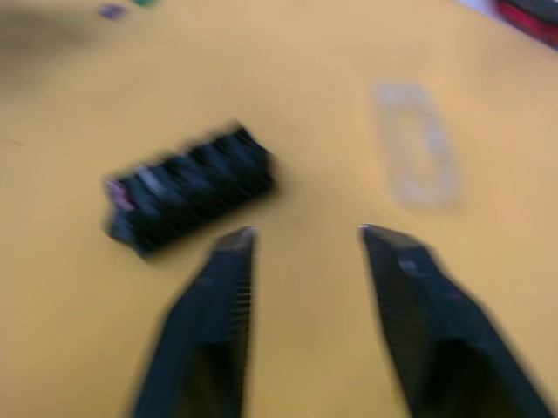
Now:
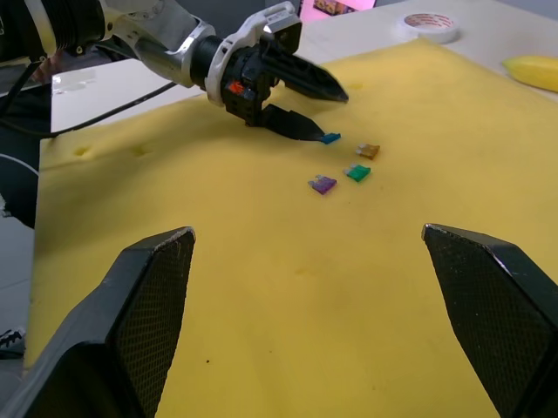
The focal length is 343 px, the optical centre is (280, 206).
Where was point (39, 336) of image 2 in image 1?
out of view
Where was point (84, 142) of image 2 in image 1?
out of view
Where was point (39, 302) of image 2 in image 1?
out of view
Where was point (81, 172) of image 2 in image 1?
out of view
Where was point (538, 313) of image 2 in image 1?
on the gripper
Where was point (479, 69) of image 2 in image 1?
out of view
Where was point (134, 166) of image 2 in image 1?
out of view
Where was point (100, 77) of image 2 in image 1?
out of view
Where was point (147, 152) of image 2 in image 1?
out of view
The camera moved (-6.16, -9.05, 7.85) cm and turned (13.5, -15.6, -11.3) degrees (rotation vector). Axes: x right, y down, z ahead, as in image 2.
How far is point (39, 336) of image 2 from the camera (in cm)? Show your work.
Same point in image 1: out of view, so can't triangulate
Estimated depth ≈ 21.1 cm
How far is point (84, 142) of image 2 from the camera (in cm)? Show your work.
Same point in image 1: out of view, so can't triangulate
Estimated depth ≈ 35.2 cm
